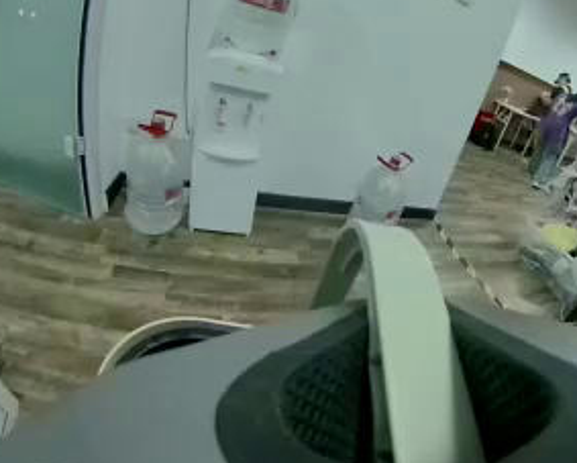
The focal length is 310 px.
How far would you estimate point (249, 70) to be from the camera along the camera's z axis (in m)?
1.060

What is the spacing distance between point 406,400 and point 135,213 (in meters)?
1.473

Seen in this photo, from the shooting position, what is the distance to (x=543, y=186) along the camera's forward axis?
2873 mm

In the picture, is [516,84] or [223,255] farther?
[516,84]

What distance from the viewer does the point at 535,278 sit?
61.56 inches

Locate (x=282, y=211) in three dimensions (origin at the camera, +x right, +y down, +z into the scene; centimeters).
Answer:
(-3.6, -11.1, 176.6)

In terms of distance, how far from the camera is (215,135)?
1237 mm

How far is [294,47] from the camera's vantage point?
4.058 feet

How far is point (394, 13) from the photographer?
1.120 m

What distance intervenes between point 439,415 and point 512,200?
10.241ft

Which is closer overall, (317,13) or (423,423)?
(423,423)

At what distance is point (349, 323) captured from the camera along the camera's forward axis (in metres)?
0.100

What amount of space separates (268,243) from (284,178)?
0.360 m

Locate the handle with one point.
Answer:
(404, 355)

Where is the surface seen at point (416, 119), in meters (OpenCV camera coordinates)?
(0.668, -0.599, 1.472)

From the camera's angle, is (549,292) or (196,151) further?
(549,292)

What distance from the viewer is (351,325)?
0.325 ft

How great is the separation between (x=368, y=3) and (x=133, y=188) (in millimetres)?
1282
